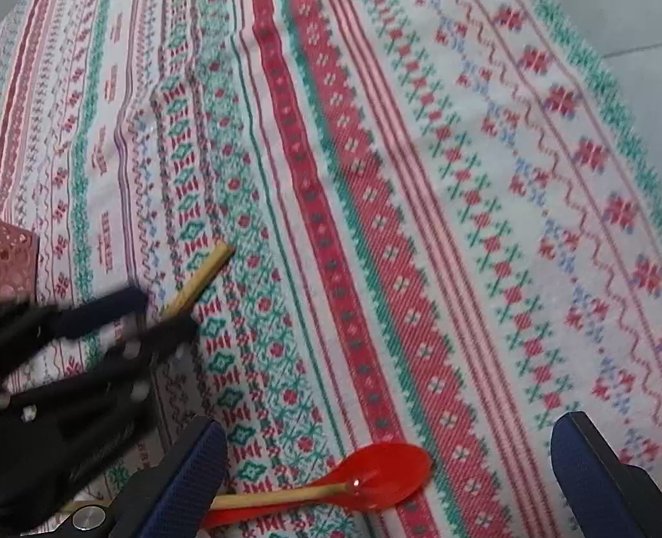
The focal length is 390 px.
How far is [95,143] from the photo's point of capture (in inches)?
10.70

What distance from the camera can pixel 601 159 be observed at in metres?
0.164

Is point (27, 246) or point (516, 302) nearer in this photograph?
point (516, 302)

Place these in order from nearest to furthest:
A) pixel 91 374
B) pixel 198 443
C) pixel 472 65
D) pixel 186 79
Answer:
pixel 198 443 → pixel 91 374 → pixel 472 65 → pixel 186 79

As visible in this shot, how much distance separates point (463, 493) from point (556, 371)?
6.3 centimetres

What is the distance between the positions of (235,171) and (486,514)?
0.204 metres

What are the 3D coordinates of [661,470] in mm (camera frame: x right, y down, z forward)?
(129, 81, 128)

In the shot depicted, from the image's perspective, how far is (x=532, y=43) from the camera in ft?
0.591

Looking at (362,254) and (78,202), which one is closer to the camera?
(362,254)

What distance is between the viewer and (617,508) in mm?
67

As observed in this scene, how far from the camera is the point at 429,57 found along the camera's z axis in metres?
0.200

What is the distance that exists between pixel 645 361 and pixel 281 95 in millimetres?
219

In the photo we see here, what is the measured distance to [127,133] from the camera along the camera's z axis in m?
0.259

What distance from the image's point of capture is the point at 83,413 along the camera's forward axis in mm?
135

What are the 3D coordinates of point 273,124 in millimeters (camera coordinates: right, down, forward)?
(-32, -77, 228)

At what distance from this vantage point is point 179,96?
9.86 inches

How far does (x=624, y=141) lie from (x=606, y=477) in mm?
153

